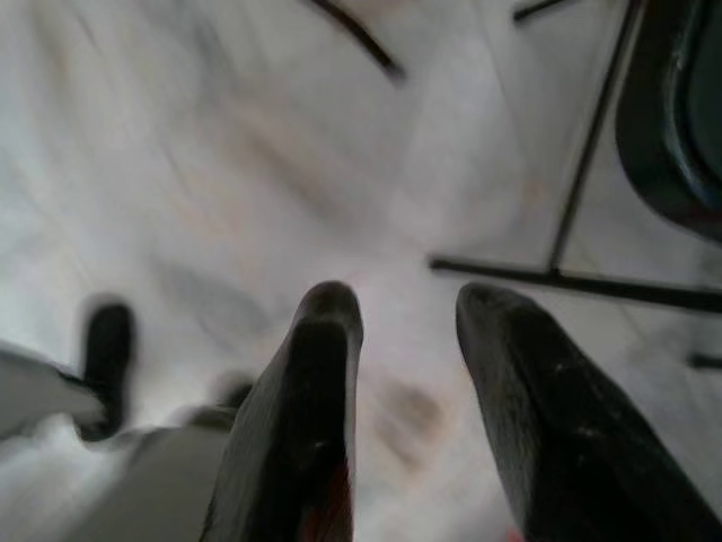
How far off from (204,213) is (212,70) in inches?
8.47

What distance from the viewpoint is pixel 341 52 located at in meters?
0.687

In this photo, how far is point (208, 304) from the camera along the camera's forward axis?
64.6 cm

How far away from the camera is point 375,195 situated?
0.675 meters

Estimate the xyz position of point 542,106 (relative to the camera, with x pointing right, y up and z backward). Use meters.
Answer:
(0.299, 0.264, -0.751)

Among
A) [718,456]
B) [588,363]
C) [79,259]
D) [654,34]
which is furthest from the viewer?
[718,456]

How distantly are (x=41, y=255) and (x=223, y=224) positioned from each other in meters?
0.256

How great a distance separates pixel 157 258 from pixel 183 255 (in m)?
0.036

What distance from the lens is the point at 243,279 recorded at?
2.136 ft

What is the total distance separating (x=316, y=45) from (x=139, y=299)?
1.492 feet

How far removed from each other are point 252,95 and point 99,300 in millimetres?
366

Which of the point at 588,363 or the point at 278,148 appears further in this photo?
the point at 278,148

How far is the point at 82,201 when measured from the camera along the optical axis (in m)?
0.642

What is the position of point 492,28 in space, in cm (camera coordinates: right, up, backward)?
(21.5, 38.9, -74.2)

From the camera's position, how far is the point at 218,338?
0.644 meters

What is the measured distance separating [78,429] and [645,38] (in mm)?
633

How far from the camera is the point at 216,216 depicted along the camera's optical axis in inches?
25.74

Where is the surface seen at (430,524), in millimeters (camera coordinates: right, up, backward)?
(101, -380, -665)

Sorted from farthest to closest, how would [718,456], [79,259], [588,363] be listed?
[718,456] > [79,259] > [588,363]

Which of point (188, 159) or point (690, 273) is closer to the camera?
point (188, 159)

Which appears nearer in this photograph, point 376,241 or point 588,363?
point 588,363

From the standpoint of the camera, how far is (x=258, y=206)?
0.660 m

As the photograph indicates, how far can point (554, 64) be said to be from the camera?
77.0 cm
